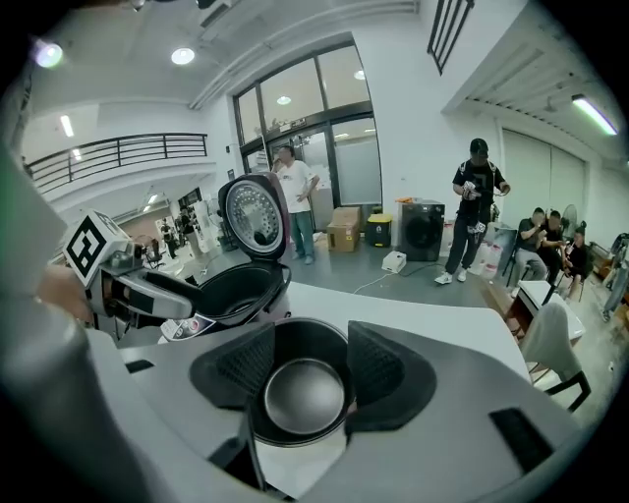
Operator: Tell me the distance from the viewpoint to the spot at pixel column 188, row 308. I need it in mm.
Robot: 137 mm
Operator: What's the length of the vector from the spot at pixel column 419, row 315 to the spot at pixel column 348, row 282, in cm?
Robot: 144.0 cm
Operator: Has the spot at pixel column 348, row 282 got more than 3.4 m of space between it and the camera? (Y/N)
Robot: N
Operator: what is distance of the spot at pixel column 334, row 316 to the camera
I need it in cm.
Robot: 47.1 cm
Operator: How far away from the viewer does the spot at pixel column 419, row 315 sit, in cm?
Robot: 39.6 cm
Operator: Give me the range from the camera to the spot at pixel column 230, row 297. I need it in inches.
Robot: 18.8 in
